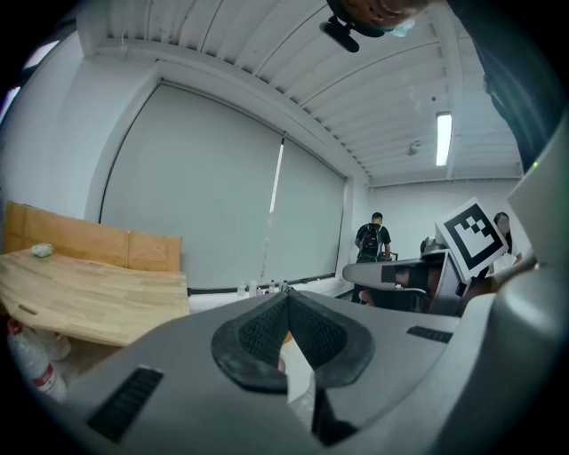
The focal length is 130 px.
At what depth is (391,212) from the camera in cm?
291.6

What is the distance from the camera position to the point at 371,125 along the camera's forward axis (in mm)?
1586

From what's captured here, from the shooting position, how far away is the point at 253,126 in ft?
4.739

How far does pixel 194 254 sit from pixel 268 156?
55.83 inches

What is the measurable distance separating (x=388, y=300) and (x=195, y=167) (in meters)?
1.543

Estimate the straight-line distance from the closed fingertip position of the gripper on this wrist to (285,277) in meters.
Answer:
1.871

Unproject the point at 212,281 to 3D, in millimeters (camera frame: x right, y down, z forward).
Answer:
(-752, 565, 1244)

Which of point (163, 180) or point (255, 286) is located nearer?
point (163, 180)

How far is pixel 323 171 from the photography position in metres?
2.319

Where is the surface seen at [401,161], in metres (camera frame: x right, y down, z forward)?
(2.460, -1.399, 2.151)

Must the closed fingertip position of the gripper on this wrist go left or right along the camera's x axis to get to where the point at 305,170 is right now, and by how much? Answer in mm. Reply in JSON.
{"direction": "right", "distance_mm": 311}

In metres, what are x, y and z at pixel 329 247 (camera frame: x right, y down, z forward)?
(0.854, 0.397, 2.515)

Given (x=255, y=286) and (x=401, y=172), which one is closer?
(x=255, y=286)

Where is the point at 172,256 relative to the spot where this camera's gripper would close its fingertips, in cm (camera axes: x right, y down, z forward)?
(-87.1, 17.2, 73.4)

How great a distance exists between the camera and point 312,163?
83.81 inches

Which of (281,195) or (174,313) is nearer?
(174,313)

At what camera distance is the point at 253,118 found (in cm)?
142.2

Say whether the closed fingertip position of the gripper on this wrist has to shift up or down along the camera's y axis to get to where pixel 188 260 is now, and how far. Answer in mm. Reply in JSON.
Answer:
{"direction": "down", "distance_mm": 269}

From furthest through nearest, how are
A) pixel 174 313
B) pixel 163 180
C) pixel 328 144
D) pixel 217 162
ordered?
pixel 328 144 > pixel 217 162 > pixel 163 180 > pixel 174 313

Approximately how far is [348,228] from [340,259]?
69.2 cm

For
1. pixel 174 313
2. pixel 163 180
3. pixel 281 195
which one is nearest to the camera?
pixel 174 313

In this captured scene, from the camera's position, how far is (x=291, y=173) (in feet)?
6.059

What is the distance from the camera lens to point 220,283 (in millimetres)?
1299

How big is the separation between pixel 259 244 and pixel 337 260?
1.922m

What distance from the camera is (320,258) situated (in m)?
2.351

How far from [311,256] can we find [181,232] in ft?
6.072

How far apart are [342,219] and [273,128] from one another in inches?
87.06
